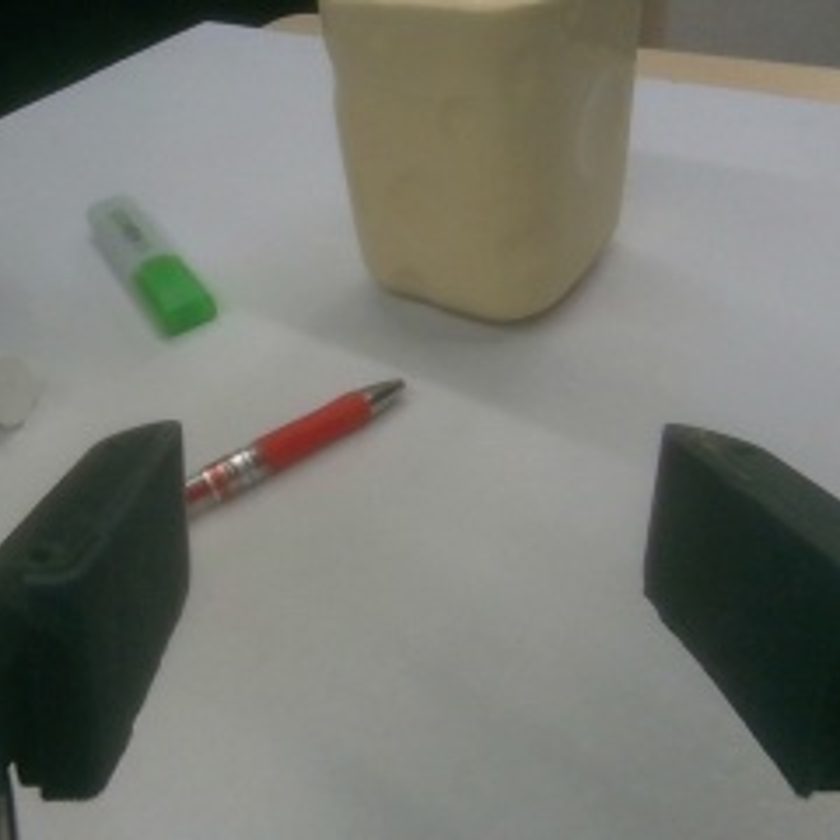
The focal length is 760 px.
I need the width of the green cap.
roughly 1.0 inches

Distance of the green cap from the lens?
roughly 12.2 inches

